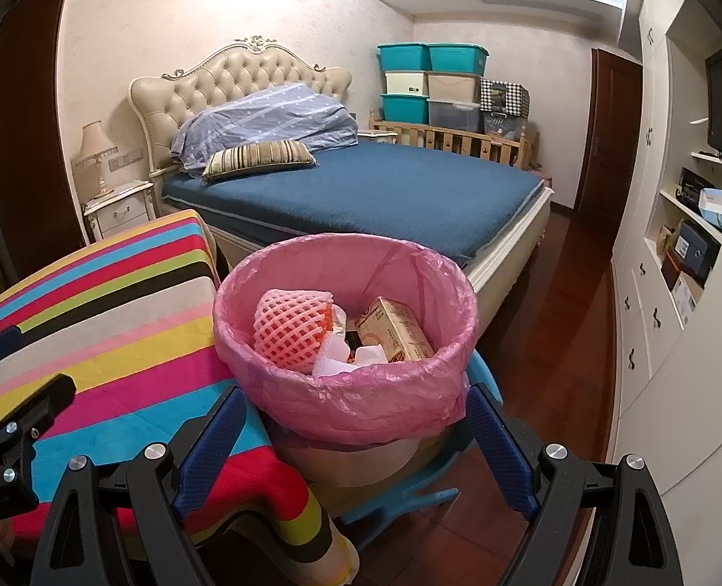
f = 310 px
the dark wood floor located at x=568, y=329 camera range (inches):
52.0
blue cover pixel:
x=379, y=188
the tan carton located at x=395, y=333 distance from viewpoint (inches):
12.5
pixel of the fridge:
Not visible
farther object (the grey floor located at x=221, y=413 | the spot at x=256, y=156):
Can't see any grey floor
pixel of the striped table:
x=107, y=337
